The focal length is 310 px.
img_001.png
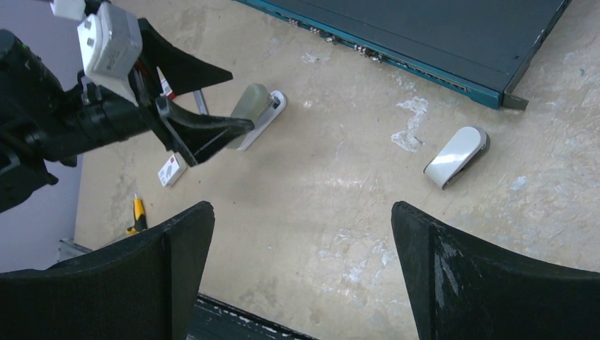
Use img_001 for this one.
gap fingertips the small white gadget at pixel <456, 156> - 18 centimetres
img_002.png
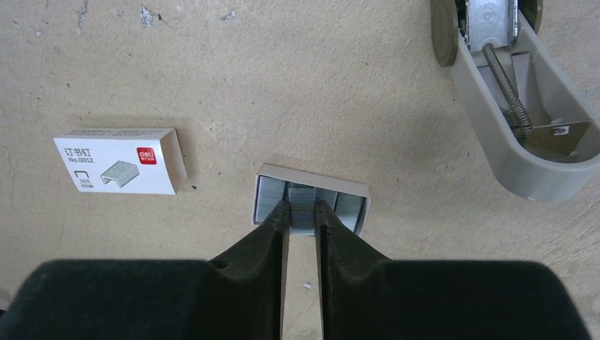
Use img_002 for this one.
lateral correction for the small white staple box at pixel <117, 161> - left
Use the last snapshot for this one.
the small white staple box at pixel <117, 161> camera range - 15 centimetres
